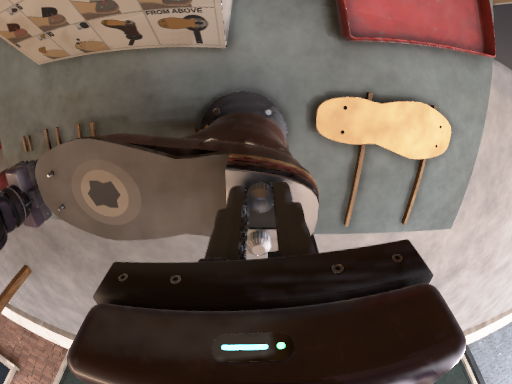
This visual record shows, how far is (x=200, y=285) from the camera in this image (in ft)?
0.223

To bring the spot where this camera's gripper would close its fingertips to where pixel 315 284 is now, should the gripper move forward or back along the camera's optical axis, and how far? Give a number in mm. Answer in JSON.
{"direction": "back", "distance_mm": 100}

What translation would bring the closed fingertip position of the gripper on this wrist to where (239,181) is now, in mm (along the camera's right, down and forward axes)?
(-14, -10, 2)

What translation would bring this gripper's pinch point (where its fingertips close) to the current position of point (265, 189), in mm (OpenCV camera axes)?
(3, -5, -9)

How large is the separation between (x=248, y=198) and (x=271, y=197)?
0.59 inches

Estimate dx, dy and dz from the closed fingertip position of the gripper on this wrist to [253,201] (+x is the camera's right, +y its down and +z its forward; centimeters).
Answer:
(-0.5, 0.3, -1.0)

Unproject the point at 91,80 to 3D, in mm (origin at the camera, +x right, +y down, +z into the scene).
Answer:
(-313, -212, 352)

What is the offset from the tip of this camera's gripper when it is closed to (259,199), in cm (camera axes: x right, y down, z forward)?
(-0.1, 0.2, -1.0)

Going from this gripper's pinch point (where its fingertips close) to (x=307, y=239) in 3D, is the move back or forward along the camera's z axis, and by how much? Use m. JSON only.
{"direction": "back", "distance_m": 0.062}

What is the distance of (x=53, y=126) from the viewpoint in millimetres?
389

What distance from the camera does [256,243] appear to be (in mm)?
175

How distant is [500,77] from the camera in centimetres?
89.3

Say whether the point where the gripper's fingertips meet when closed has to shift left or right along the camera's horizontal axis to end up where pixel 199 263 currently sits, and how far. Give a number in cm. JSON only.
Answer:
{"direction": "left", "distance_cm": 2.2}

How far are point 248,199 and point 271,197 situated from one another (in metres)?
0.015

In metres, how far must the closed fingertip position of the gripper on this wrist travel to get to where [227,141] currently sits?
0.086

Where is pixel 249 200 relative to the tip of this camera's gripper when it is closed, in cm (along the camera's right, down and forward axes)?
(-0.7, 0.2, -0.7)

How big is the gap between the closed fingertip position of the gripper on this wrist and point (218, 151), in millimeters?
58

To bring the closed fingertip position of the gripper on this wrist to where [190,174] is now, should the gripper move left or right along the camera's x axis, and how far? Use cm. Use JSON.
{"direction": "left", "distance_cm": 5.6}

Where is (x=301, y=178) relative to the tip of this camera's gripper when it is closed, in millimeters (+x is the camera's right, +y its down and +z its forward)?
(30, -13, 10)

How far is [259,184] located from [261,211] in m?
0.018
